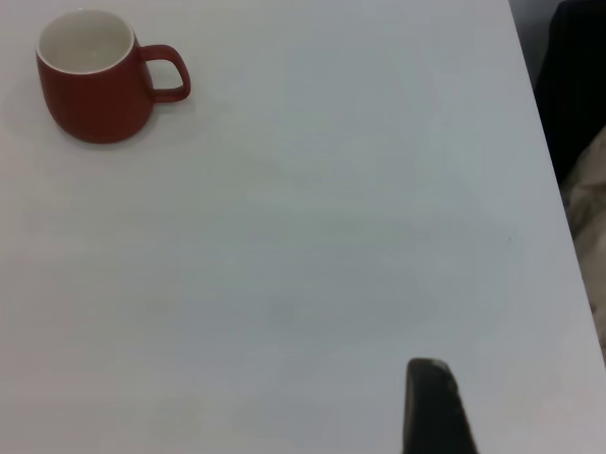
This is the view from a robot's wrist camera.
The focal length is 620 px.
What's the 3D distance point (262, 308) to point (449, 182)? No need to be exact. 21 cm
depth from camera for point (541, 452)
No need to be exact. 45 cm
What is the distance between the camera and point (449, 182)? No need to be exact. 57 cm
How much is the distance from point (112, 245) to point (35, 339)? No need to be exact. 9 cm
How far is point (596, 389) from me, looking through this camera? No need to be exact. 48 cm
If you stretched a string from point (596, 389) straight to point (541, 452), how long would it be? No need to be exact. 7 cm
